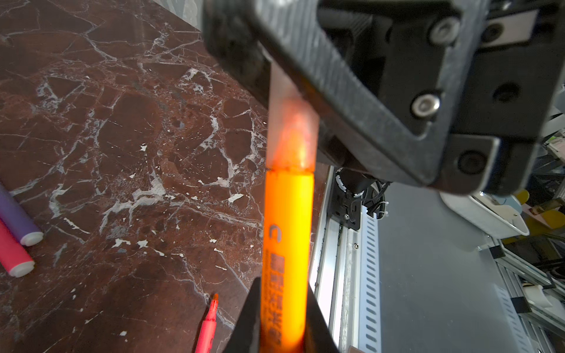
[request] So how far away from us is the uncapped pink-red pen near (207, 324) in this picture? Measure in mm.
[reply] It's roughly 218 mm from the lens.
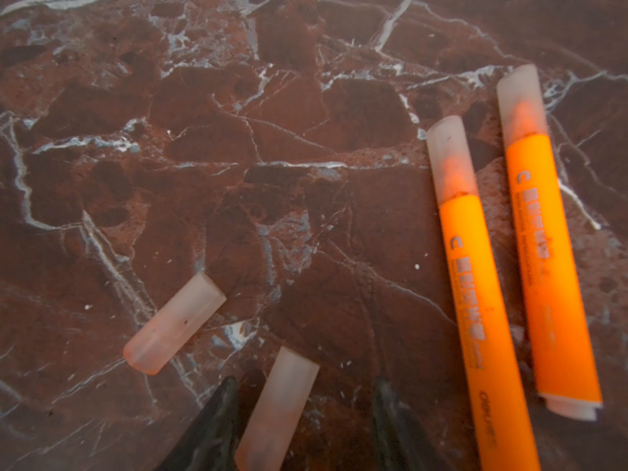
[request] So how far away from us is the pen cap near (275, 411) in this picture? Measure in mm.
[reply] It's roughly 96 mm from the lens.
